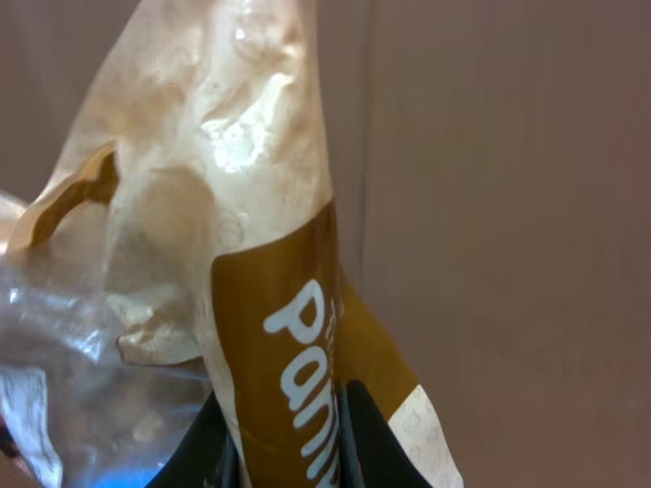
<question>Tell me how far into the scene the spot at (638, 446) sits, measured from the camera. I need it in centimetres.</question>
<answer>The camera is 35.9 centimetres from the spot at (638, 446).</answer>
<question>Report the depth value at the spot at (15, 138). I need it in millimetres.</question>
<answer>It's 202 millimetres away.</answer>
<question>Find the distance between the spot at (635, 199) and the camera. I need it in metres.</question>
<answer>Somewhere near 0.245 metres.</answer>
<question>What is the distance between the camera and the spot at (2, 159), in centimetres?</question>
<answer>Depth: 20.7 centimetres.</answer>
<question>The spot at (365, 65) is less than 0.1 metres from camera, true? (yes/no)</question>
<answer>no</answer>
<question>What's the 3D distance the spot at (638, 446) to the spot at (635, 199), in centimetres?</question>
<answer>Approximately 22.9 centimetres.</answer>
